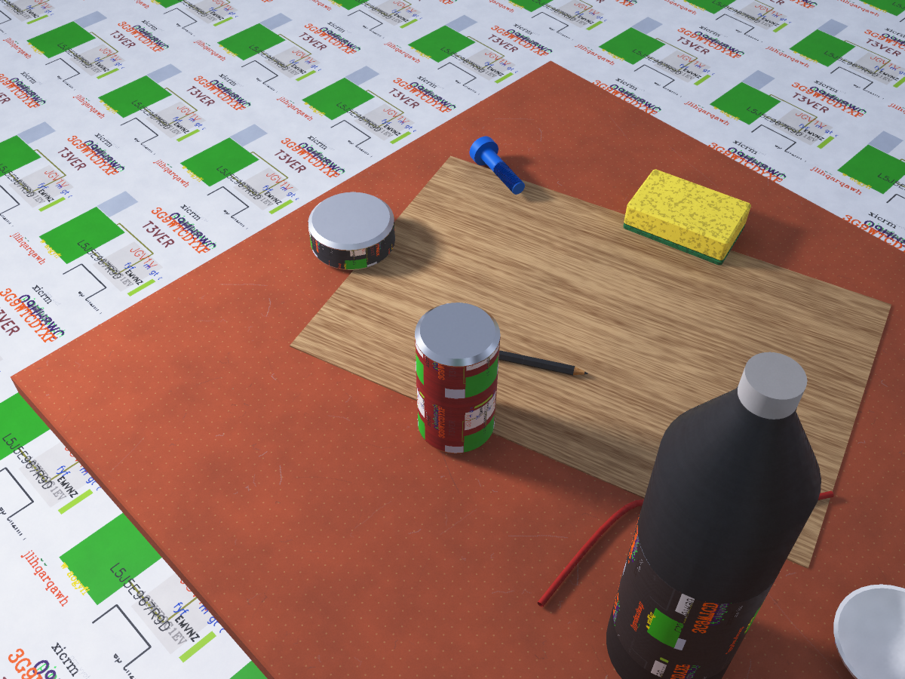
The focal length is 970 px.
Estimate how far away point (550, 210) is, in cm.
102.2
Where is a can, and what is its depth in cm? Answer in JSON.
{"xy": [456, 376], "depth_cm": 73.6}
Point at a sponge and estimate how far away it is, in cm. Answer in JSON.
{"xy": [686, 216], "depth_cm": 96.8}
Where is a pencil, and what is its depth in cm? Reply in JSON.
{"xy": [540, 364], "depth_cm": 87.3}
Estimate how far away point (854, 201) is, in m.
2.38
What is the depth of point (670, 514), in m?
0.53
